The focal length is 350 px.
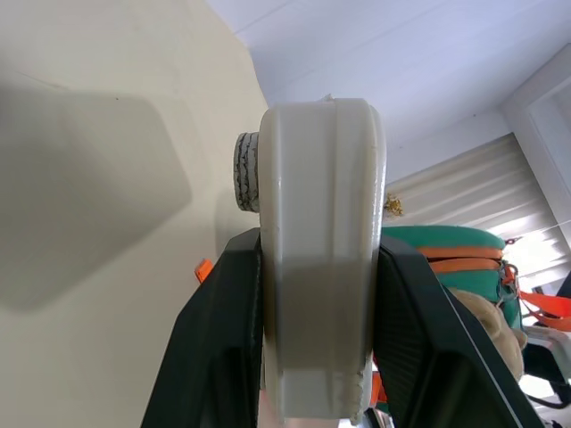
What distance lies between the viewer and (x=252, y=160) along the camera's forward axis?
8.2 cm

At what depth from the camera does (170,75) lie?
1.009 feet

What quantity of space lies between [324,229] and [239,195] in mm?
24

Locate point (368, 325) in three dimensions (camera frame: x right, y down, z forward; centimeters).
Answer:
(1.8, 2.4, 7.8)

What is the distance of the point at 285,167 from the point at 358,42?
0.834m

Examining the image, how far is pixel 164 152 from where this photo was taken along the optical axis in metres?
0.257

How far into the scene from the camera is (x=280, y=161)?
0.237 feet

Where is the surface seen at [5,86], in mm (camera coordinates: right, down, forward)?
(-119, -55, 147)

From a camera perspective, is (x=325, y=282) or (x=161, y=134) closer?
(x=325, y=282)

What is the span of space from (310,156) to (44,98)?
15.7 centimetres

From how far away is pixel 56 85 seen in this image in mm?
175

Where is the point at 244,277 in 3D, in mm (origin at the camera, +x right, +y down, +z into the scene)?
(-8, 12, 67)

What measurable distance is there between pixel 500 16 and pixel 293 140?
1.092 metres

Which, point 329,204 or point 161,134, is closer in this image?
point 329,204

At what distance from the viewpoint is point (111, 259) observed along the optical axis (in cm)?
16.8

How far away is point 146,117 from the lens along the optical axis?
249 millimetres

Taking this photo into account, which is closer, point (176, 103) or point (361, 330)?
point (361, 330)

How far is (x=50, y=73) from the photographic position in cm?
17.3

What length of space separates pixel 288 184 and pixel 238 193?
0.057ft

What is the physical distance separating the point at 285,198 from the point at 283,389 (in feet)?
0.154

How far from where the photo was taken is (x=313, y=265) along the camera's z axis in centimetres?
7.3
